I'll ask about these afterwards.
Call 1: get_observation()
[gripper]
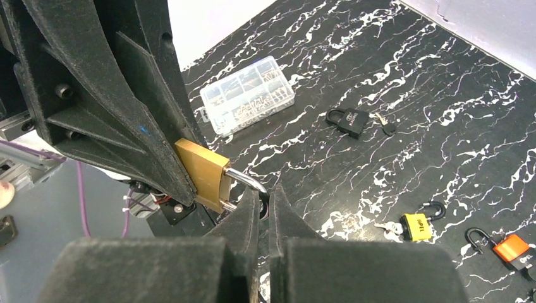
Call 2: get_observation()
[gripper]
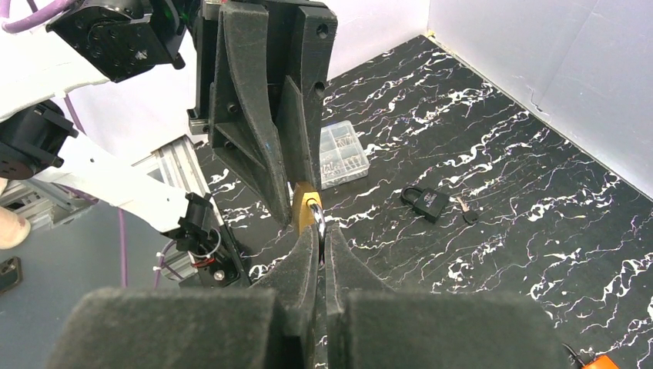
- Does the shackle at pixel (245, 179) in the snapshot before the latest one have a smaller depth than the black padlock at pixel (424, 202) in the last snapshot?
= yes
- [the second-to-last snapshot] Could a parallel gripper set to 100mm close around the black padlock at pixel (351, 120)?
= yes
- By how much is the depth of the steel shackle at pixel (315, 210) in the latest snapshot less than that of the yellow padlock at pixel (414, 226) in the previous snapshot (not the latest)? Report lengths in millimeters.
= 320
